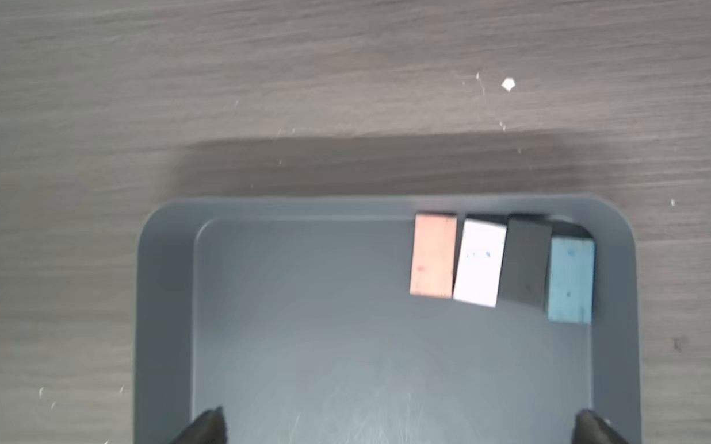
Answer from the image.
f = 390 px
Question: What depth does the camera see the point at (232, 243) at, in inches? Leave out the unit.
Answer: 10.8

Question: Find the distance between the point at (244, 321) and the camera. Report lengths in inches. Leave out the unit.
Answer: 10.6

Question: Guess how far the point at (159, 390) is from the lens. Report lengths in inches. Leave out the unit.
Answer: 9.9

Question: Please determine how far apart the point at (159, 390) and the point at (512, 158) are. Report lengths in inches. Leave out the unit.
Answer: 9.8

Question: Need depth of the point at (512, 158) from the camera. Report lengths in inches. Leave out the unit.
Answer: 9.0

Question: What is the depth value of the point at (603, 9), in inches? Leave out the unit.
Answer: 8.6

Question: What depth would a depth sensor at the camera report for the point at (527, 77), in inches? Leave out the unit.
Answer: 9.0

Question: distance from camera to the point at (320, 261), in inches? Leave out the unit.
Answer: 10.1

